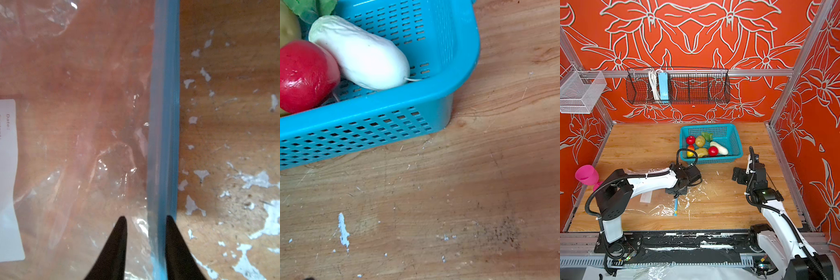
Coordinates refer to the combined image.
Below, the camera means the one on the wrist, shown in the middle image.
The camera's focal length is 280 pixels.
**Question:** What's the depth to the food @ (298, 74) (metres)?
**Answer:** It's about 0.240 metres away.

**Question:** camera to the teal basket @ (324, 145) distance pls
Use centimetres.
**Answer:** Close to 23.6 centimetres.

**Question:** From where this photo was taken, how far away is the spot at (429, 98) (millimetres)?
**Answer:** Roughly 150 millimetres.

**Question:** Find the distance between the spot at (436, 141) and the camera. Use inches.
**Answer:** Roughly 10.1 inches.

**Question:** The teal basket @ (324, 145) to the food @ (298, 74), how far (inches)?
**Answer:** ~2.3 inches

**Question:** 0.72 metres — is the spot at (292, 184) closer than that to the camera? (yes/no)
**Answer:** Yes

